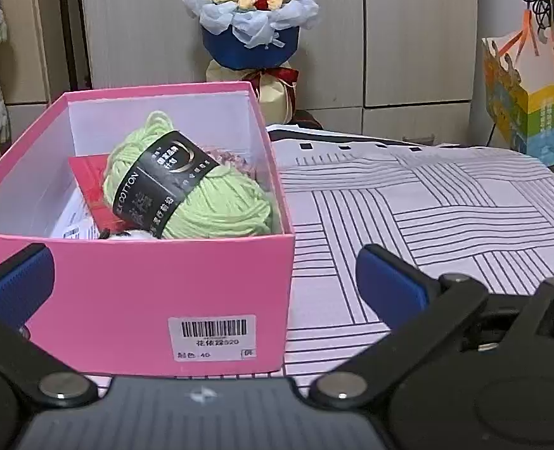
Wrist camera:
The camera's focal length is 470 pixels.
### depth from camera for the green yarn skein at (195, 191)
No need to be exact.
12in

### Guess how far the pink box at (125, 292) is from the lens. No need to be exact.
9in

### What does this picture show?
A robot gripper's camera looks at an open box holding a ball of yarn and a few other items on a patterned cloth.

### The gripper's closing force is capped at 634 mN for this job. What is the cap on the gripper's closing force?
The closing force is capped at 634 mN.

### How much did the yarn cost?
Can't tell from the photo.

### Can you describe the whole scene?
An open pink box with a barcode label sits on a surface covered by a white cloth with dark lines, and it holds light green yarn with a black band beside something red. Behind it are pale panels, a blue container with white wrapping, and a colourful bag at the right. Dark gripper parts with blue pads show along the bottom and sides.

